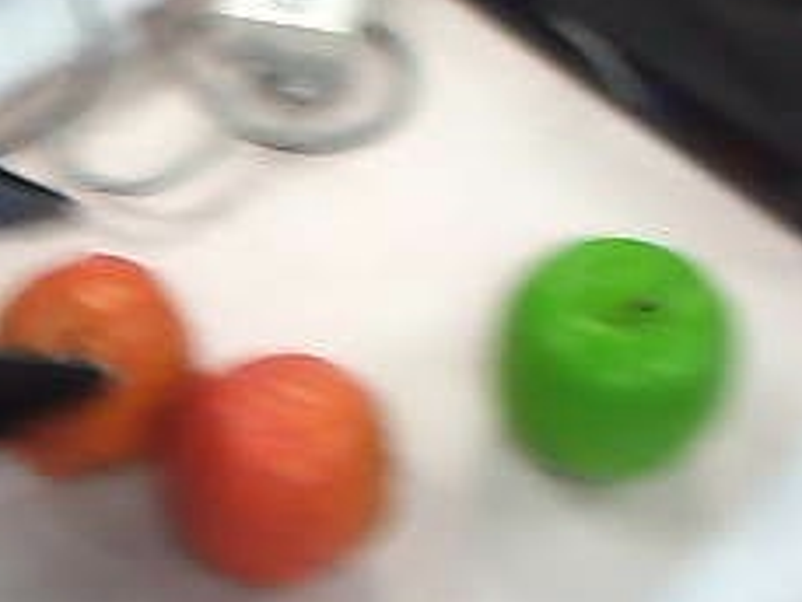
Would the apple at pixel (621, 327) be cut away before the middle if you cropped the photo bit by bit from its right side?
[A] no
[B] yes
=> B
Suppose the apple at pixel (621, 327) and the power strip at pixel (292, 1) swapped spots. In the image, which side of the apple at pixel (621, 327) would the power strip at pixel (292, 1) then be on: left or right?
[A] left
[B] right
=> B
